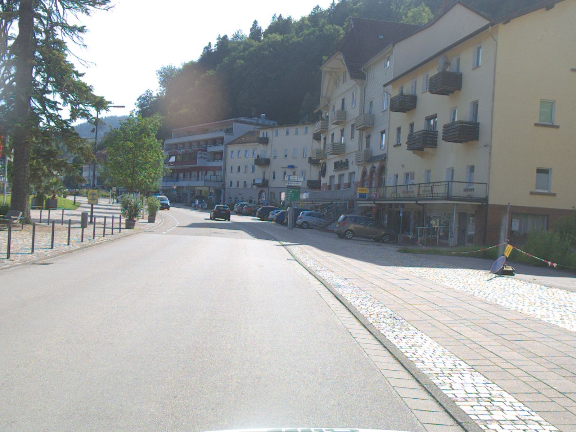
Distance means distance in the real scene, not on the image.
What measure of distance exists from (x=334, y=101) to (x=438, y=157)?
29.5 metres

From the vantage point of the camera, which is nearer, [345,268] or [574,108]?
[345,268]

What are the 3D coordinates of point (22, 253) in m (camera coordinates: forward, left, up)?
(17.08, 7.82, -1.07)

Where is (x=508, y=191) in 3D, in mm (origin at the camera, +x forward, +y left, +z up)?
(32720, -12348, 1300)

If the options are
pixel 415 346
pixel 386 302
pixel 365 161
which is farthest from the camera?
pixel 365 161

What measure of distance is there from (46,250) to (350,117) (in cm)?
4561

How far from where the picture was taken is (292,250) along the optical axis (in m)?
25.3

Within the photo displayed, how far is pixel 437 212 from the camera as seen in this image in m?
39.3

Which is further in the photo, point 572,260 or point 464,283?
point 572,260

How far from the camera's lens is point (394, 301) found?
1068cm

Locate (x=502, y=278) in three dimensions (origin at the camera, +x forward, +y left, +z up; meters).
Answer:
(15.57, -5.70, -1.58)

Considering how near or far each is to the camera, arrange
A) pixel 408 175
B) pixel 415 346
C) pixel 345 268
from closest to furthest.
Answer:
pixel 415 346 < pixel 345 268 < pixel 408 175

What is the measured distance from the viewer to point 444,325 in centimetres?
836

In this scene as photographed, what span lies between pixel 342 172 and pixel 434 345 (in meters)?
56.6

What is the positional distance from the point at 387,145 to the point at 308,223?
31.8 ft

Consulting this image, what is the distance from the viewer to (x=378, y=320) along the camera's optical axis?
29.0 feet

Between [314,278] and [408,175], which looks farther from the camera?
[408,175]

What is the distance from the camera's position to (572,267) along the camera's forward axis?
21.9 meters

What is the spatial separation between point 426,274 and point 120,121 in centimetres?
2873

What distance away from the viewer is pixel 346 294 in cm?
1152

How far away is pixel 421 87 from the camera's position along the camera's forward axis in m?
43.4

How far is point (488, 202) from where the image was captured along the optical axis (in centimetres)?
3298

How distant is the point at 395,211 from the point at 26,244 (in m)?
32.9
